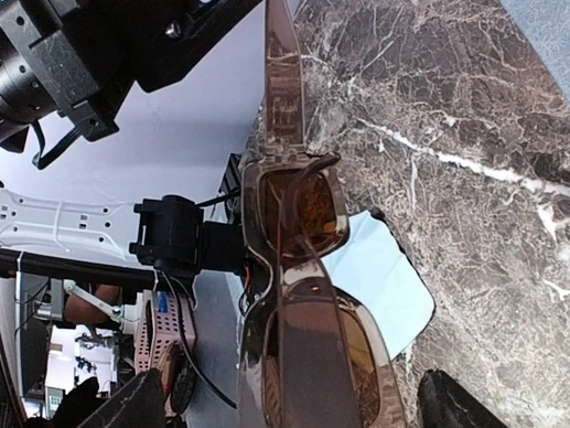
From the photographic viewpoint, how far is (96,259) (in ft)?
2.192

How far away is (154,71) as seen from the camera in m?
0.135

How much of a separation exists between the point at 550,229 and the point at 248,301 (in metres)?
0.368

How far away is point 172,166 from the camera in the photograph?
25.17 inches

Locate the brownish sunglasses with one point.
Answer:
[311,380]

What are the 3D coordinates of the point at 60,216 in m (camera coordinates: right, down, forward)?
(-0.256, 0.005, 0.380)

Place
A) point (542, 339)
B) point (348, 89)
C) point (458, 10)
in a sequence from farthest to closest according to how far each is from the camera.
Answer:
point (348, 89)
point (458, 10)
point (542, 339)

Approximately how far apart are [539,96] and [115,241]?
1.336 feet

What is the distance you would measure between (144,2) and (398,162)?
21.0 cm

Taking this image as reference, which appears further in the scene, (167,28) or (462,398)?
(167,28)

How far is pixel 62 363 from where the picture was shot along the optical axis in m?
3.035

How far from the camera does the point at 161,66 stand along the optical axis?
135mm

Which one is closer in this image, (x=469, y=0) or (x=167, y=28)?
(x=167, y=28)

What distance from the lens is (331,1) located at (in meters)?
0.401

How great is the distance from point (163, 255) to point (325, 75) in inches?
10.36

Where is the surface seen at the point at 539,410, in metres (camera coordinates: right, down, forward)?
(0.126, 0.099, 0.141)

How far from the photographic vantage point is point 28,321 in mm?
736

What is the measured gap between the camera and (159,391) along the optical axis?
0.311 feet
